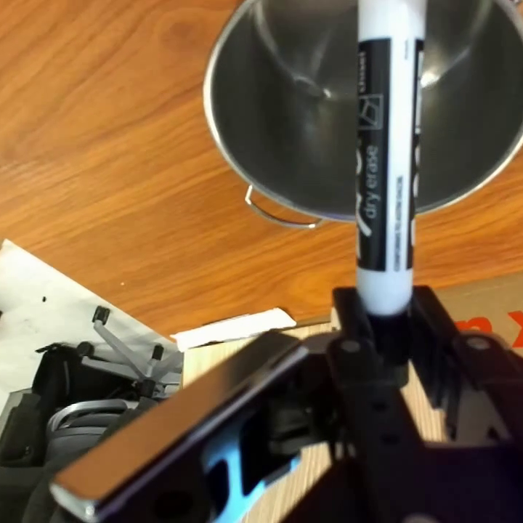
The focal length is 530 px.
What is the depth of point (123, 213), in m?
0.320
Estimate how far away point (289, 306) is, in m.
0.382
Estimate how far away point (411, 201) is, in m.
0.147
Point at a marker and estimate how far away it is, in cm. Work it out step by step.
Position in the image: (379, 200)
Opposite edges: (356, 156), (418, 158)
Size in the image = √((418 - 356)² + (158 - 156)²) = 62 px
True size ≈ 1.7 cm
Depth = focal length × true size / size in the image = 530 × 1.7 / 62 = 14.5 cm
